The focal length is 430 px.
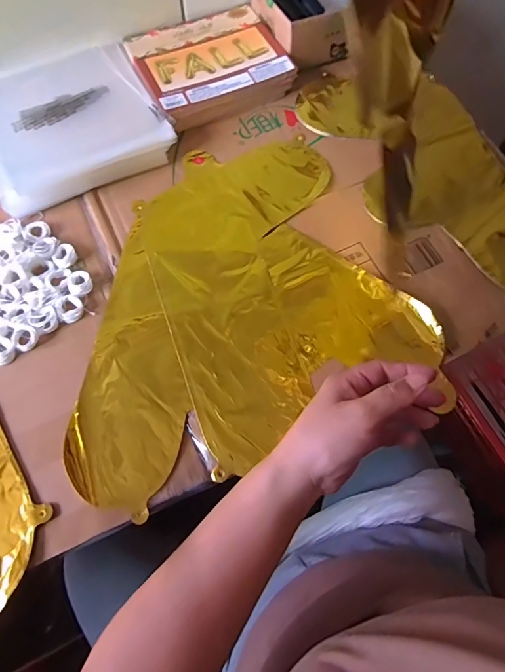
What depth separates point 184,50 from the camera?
60.5cm

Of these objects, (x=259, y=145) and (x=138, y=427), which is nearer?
(x=138, y=427)

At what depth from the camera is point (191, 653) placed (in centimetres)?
27.5

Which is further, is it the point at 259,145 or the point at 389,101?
the point at 259,145

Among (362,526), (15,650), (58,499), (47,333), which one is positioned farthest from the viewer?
(15,650)

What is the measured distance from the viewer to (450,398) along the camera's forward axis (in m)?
0.460

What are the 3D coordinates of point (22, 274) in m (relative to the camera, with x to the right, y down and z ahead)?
(-0.261, -0.070, 0.490)

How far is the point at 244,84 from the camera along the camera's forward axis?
1.909ft

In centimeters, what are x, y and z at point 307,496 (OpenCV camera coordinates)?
(3.9, 11.4, 30.6)

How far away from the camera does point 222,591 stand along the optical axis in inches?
11.04

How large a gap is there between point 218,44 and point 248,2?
10.7cm

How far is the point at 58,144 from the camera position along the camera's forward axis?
54.8 cm

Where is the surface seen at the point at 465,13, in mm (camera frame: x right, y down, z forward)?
(566, -859, 1148)

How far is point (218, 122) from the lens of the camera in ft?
1.979

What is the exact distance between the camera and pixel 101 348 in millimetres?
464

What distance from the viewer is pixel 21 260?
49.2cm

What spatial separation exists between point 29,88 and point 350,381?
22.82 inches

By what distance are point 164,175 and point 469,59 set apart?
114.5cm

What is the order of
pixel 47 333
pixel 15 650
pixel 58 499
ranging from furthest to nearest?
pixel 15 650
pixel 47 333
pixel 58 499

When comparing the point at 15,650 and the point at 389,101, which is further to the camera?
the point at 15,650

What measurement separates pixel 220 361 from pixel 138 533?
36.6 centimetres

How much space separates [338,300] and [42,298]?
329 mm

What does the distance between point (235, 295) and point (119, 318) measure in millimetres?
132
